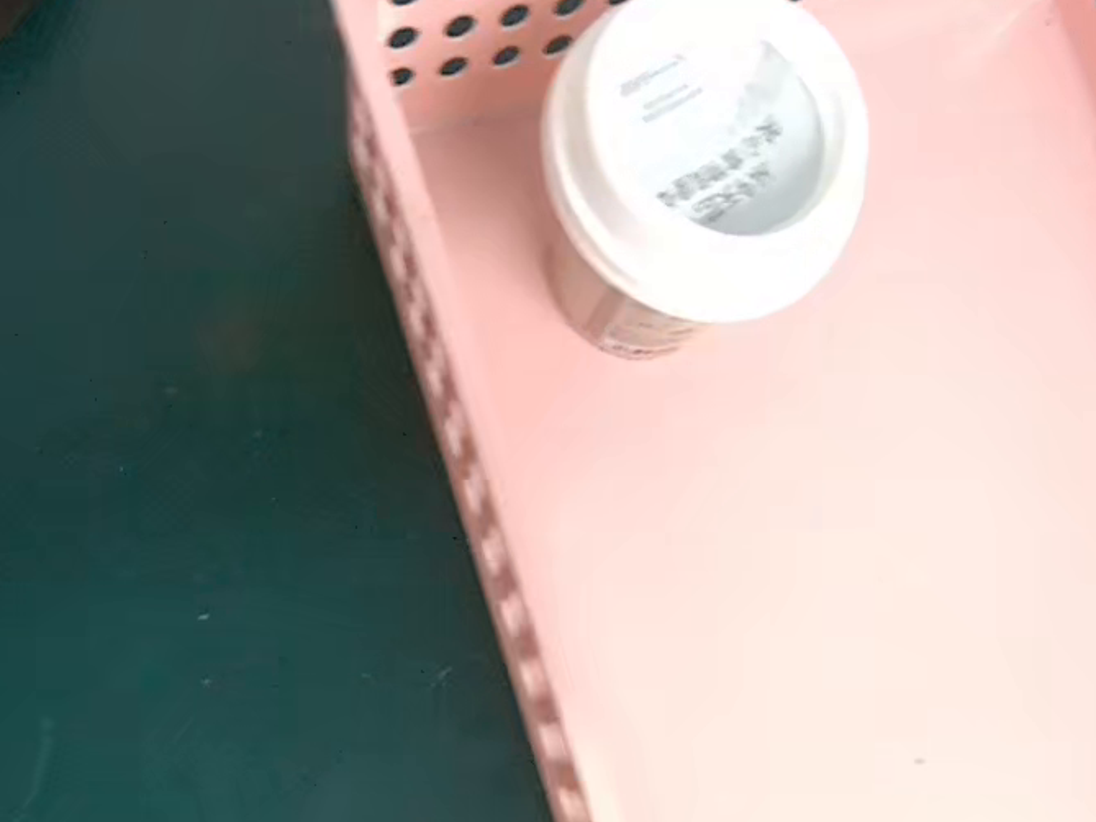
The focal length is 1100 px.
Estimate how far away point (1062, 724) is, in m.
0.308
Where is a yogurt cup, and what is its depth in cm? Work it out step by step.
Pixel: (708, 103)
Edge pixels: (546, 172), (866, 158)
Apparent span = √((866 − 546)² + (172 − 158)²) = 320 px
Real span ≈ 6.9 cm
Distance = focal length × real span ÷ apparent span = 1100 × 6.9 ÷ 320 = 23.7 cm
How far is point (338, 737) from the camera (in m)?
0.273
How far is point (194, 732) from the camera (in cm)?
26.7
